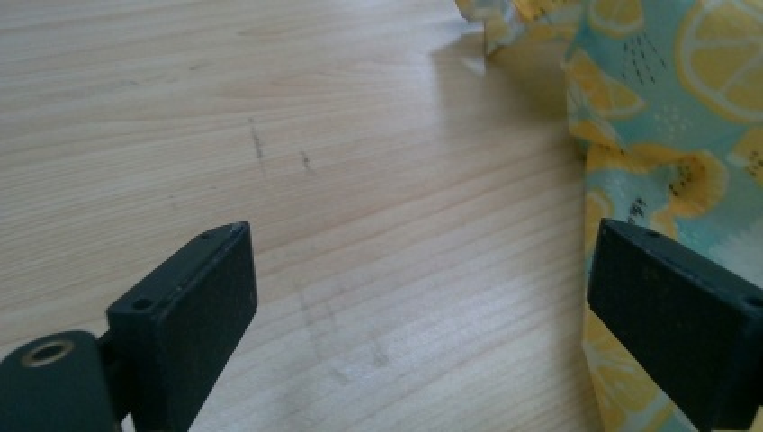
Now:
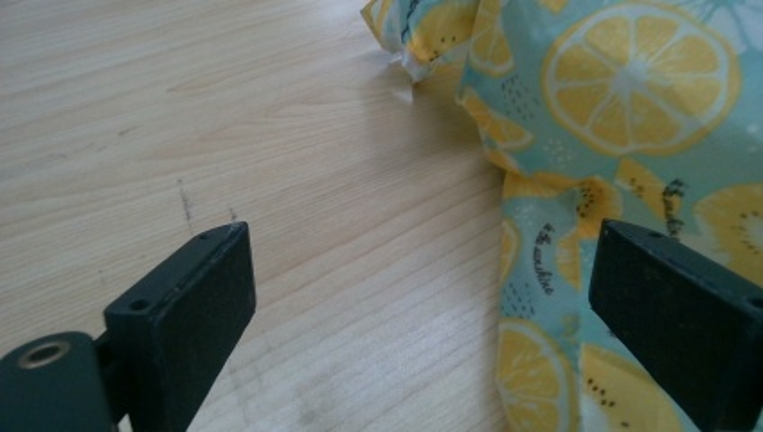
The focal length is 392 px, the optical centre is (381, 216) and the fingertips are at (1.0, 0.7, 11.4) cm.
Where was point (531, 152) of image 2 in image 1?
[638, 120]
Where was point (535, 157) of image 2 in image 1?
[640, 126]
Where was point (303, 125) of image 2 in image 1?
[375, 82]
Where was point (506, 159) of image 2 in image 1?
[602, 129]
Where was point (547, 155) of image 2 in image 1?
[657, 124]
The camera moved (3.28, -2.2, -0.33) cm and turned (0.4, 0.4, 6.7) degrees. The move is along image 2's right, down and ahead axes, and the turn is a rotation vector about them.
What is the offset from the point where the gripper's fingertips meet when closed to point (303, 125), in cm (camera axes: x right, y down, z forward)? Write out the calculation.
Match in image 1: (375, 82)
Lens distortion: small
With the camera's turn undone = (375, 82) rotated by (-0.4, -0.4, -6.7) degrees = (357, 87)
Disparity in x = 357 - 303 = 54 px
Pixels from centre = 357 - 381 = -24 px
Depth = (focal length * move right - pixels from centre * move ahead) / disparity = (392 * 3.28 - (-24) * (-0.33)) / 54 = (1285.76 - 7.92) / 54 = 1277.84 / 54 = 23.7 cm
Right of the camera = (x - centre x) * depth / focal length = (303 - 381) * 23.7 / 392 = -4.7 cm
Down from the camera = (y - centre y) * depth / focal length = (125 - 216) * 23.7 / 392 = -5.5 cm
Offset = (right, down, depth) - fingertips = (-4.7, -5.5, 23.7) - (1.0, 0.7, 11.4) = (-5.7, -6.2, 12.3) cm
If I closed now, would that point be between the fingertips? no
